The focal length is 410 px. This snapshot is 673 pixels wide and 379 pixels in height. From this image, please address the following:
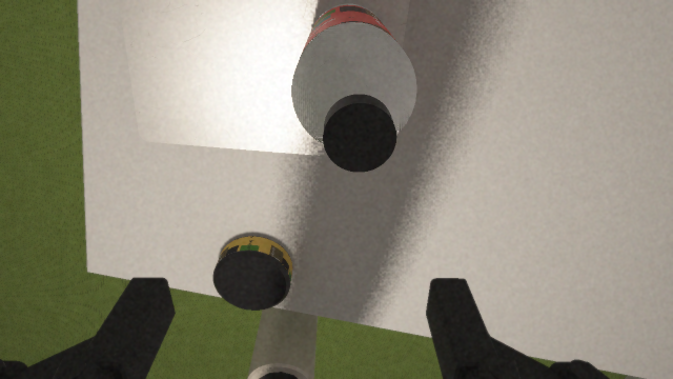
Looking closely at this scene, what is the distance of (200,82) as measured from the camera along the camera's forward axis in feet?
1.239

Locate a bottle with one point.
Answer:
(352, 72)

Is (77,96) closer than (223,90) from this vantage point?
No

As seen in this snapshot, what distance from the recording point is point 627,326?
527mm

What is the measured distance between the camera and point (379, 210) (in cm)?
44.5

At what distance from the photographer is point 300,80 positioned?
21.4 centimetres

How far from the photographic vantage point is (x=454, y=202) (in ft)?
1.444

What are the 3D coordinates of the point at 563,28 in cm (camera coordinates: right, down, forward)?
(19.7, -13.9, 35.7)

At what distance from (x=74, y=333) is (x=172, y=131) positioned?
1691mm

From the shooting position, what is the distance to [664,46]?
364mm

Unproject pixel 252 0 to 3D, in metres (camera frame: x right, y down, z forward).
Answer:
(-0.070, -0.158, 0.345)

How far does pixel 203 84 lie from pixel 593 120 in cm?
37.2

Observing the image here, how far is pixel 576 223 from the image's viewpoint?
1.485 ft

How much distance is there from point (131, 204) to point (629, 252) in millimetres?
559

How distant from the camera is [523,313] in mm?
516

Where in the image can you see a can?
(253,273)

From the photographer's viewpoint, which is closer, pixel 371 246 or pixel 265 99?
pixel 265 99

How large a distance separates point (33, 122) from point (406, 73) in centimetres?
141.9

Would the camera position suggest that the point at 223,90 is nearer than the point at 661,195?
Yes
